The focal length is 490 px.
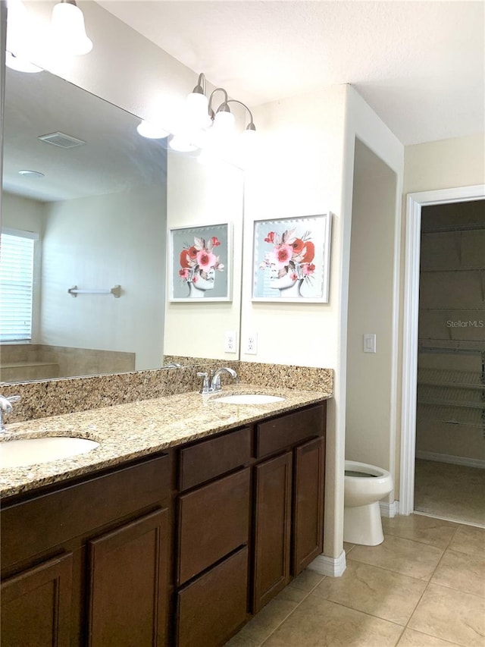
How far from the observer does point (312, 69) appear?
2.31 meters

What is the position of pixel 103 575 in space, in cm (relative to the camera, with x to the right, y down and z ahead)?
(-35, 63, 123)

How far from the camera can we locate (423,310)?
4578mm

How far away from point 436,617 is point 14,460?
1.83 m

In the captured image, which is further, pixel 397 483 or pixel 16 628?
pixel 397 483

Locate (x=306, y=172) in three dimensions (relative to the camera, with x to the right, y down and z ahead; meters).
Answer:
(0.33, -0.78, 2.55)

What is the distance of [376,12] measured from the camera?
1866 mm

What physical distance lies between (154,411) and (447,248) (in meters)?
3.54

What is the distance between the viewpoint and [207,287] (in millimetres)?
2639

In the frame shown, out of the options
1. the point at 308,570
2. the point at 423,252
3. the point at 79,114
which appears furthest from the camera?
the point at 423,252

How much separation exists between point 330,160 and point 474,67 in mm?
741

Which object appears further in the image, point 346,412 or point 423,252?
point 423,252

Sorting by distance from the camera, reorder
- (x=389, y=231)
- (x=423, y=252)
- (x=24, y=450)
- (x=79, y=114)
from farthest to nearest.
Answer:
(x=423, y=252) > (x=389, y=231) > (x=79, y=114) > (x=24, y=450)

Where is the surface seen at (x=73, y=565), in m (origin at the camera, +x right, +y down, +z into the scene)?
(-0.40, 0.57, 1.16)

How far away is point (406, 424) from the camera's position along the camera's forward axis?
3221 mm

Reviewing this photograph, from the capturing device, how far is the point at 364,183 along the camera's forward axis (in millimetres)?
3303

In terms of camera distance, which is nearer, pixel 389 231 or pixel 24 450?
pixel 24 450

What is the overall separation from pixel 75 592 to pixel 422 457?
4.01 meters

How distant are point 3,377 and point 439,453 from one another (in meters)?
3.98

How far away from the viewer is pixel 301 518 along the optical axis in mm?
2211

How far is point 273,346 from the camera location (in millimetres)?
2652

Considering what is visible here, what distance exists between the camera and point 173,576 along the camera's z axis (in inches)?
59.0

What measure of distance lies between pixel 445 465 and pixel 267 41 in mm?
3727
